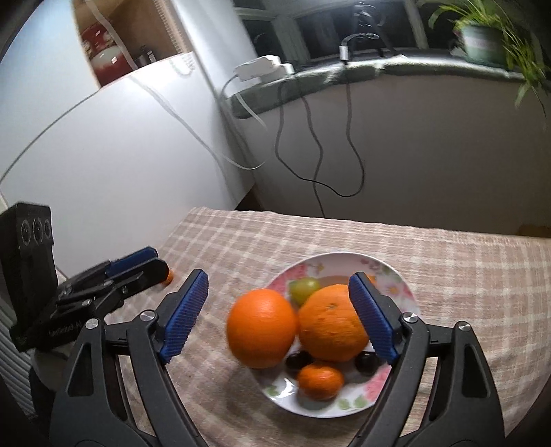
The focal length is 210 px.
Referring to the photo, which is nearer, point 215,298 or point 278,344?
point 278,344

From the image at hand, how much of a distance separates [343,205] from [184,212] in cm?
46.4

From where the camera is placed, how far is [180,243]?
0.422 m

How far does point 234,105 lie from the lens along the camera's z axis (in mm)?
551

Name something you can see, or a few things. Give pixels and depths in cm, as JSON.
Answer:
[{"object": "green grape", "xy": [305, 287], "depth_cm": 21.4}, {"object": "small mandarin", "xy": [320, 380], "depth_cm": 12.8}, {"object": "floral plate", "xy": [393, 274], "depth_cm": 18.9}]

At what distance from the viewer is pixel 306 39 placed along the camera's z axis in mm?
914

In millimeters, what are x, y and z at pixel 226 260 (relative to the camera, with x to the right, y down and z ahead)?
(-83, 72, 340)

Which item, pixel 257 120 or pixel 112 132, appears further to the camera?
pixel 257 120

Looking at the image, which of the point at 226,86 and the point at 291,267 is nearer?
the point at 291,267

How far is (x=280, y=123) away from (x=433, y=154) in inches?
15.76

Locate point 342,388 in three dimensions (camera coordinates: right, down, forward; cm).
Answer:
(6.0, 15.5, 13.8)

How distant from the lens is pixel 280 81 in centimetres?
45.3

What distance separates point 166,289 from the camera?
334 millimetres

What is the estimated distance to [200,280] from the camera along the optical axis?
107mm

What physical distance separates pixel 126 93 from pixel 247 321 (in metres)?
0.530

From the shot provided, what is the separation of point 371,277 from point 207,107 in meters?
0.603

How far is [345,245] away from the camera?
0.280 meters

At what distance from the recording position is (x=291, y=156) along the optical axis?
22.97 inches
